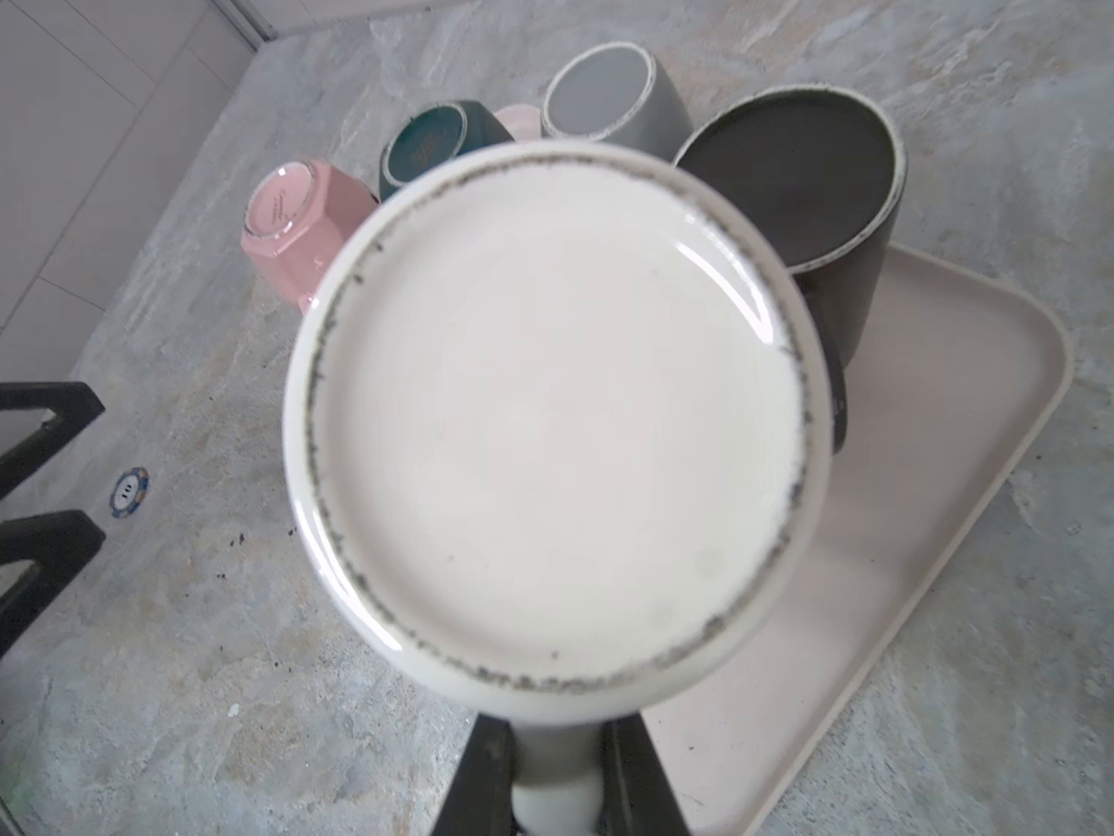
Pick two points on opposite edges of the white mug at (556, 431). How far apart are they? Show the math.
Actual size: about 6.4 cm
Edge pixels: (316, 297), (794, 564)
Size in pixels = sqrt((794 - 316)^2 + (564 - 297)^2) = 548 px
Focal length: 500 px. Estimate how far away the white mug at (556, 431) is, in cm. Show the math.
Depth = focal length * actual size / size in pixels = 500 * 6.4 / 548 = 5.8 cm
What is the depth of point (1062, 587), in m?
0.189
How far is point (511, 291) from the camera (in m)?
0.063
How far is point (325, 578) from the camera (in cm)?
6.0
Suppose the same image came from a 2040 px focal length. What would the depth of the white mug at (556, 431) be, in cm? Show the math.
Depth = focal length * actual size / size in pixels = 2040 * 6.4 / 548 = 23.8 cm
